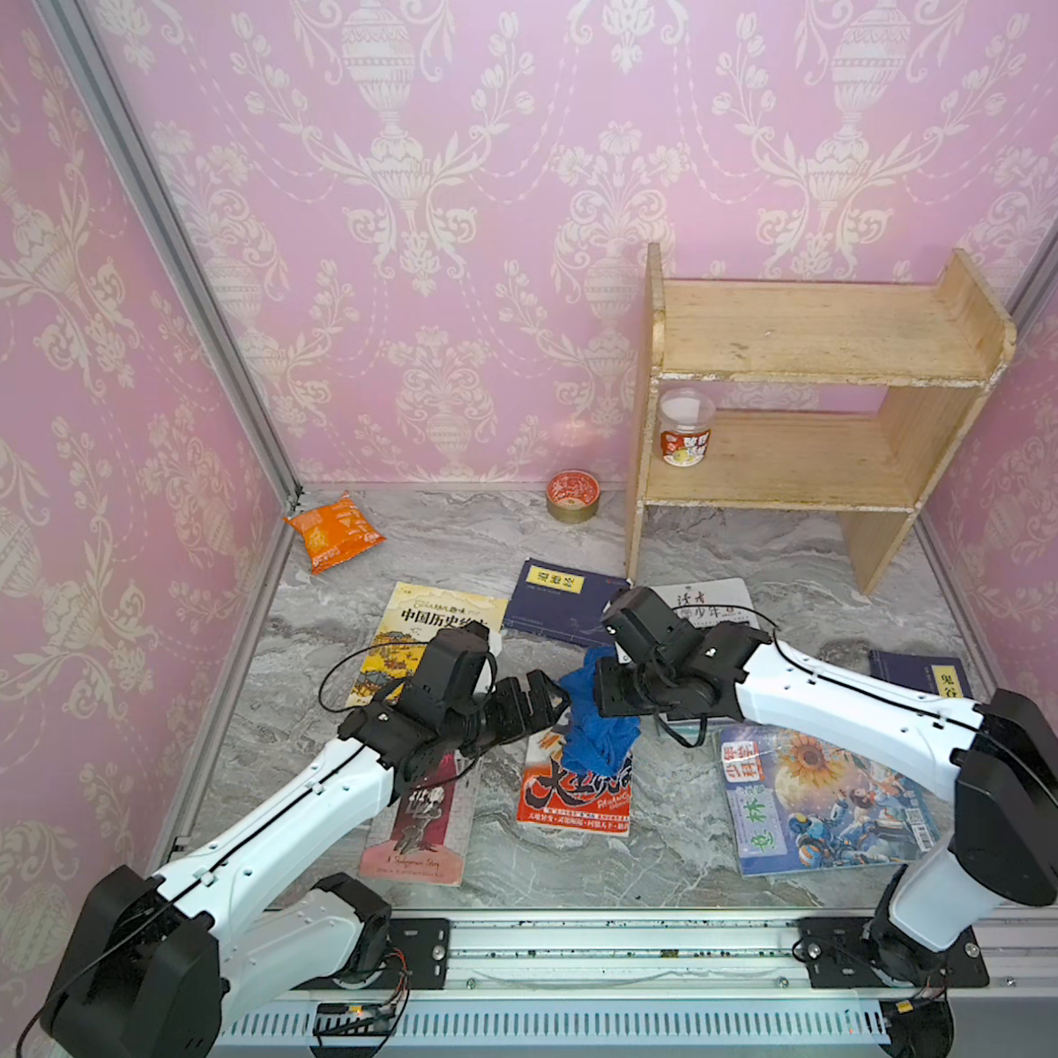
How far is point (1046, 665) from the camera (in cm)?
95.2
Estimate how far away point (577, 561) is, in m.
1.123
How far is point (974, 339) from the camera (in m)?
0.786
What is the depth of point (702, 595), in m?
1.071
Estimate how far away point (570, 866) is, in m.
0.811
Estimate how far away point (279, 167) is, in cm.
85.0
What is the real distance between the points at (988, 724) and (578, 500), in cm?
78.3
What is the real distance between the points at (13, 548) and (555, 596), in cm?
67.7
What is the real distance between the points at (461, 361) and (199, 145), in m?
0.430
